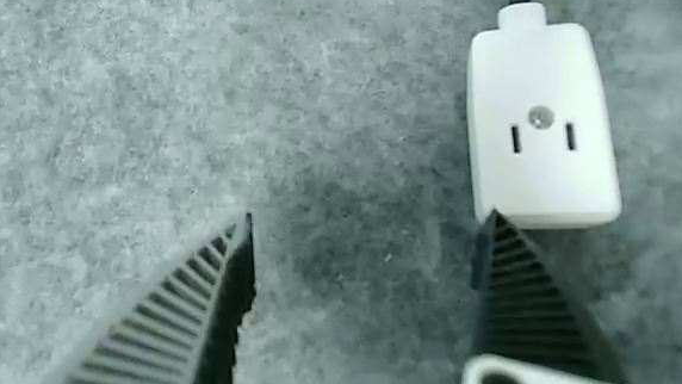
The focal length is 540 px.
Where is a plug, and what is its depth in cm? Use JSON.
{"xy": [543, 160], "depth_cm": 12.1}
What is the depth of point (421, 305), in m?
0.136
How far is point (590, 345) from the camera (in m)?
0.084
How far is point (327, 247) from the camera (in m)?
0.143
